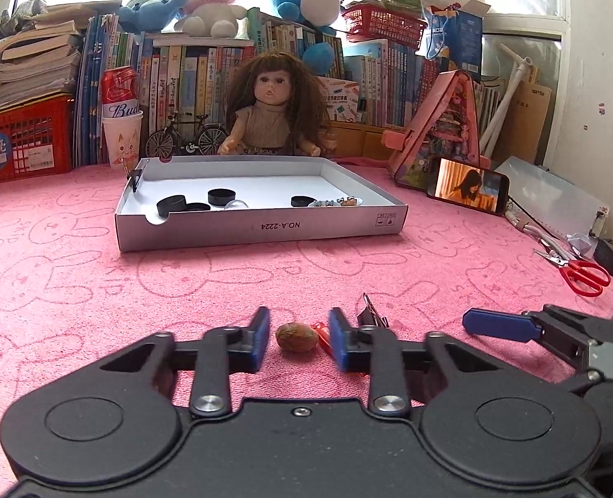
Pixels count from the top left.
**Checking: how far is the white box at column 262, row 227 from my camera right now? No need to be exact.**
28 centimeters

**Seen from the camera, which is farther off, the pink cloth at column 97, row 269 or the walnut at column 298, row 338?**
the pink cloth

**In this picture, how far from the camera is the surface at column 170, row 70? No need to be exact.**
49 centimeters

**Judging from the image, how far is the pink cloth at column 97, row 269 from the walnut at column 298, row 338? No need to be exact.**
17 centimeters

